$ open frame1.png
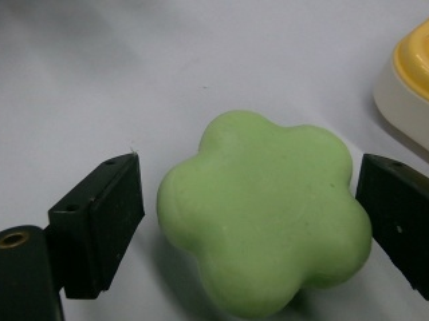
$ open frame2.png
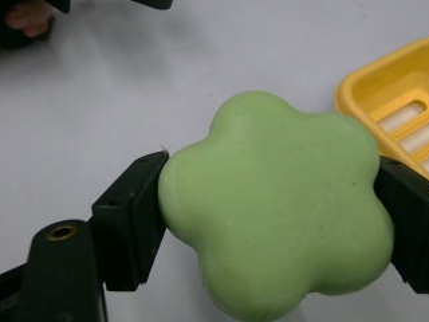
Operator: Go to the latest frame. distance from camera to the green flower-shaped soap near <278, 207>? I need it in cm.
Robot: about 6.9cm
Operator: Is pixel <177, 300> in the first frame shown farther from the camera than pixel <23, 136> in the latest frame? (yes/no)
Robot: no
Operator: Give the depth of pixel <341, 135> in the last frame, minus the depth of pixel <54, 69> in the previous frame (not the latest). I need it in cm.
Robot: -7.7cm
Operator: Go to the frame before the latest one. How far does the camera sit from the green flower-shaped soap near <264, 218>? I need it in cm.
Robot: about 7.8cm
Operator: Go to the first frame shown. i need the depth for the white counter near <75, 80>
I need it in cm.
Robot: about 15.1cm
